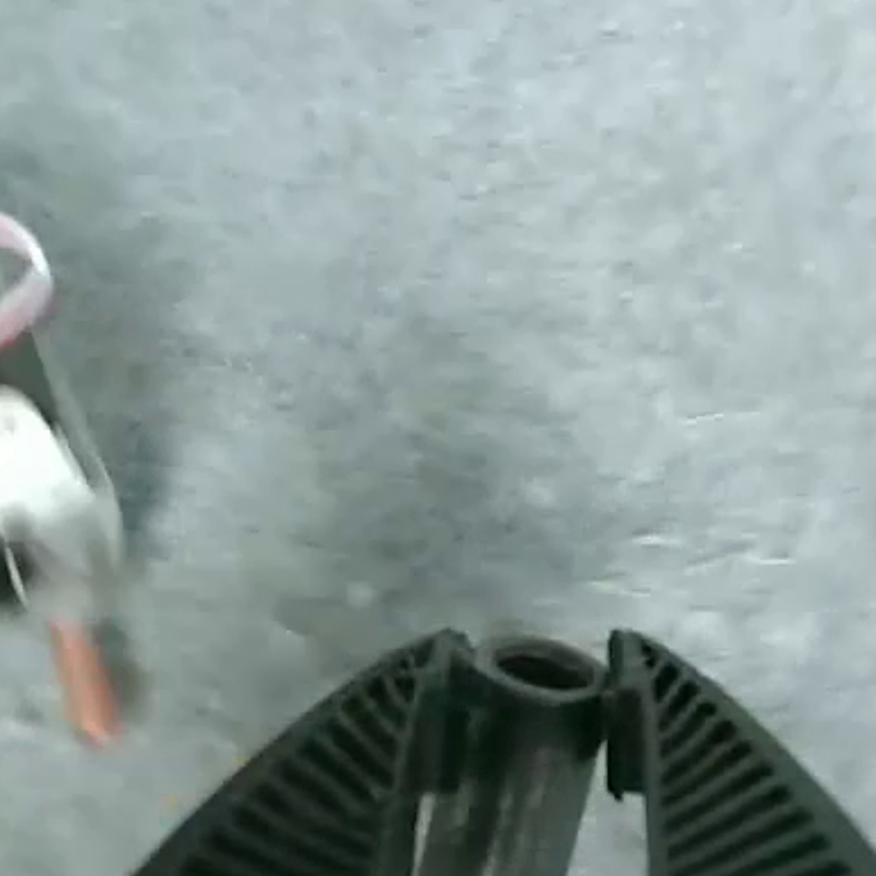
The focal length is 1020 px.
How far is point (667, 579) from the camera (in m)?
0.26
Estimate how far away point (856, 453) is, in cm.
27.8
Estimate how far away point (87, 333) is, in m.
0.31
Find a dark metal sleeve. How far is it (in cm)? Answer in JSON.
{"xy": [526, 729], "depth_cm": 11.5}
